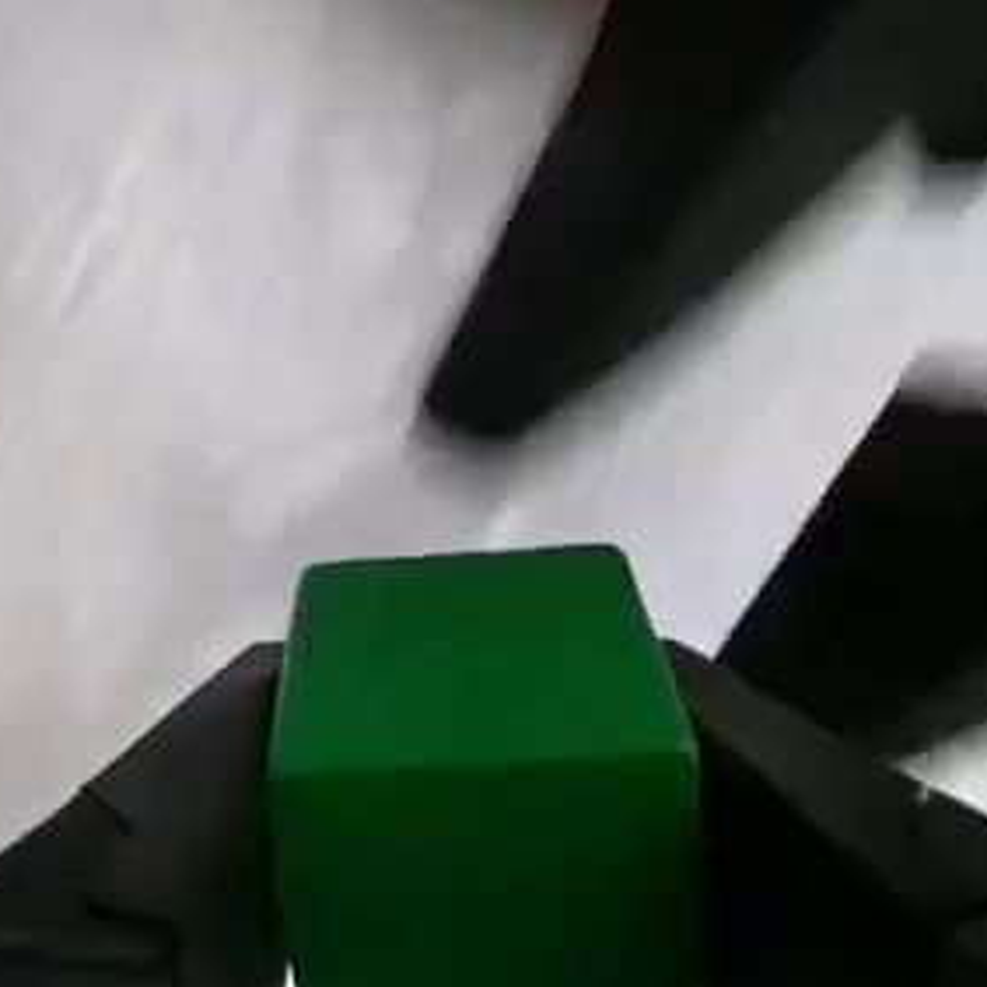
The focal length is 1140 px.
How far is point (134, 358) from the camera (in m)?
0.283
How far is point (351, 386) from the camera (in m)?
0.297
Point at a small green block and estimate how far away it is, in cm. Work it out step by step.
Location: (484, 747)
Opposite edges: (270, 825), (696, 799)
Apparent size = √((696 − 270)² + (825 − 799)²) = 427 px
Real size ≈ 3.0 cm
Distance = focal length × real size / apparent size = 1140 × 3.0 / 427 = 8.0 cm
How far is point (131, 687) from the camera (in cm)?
26.8
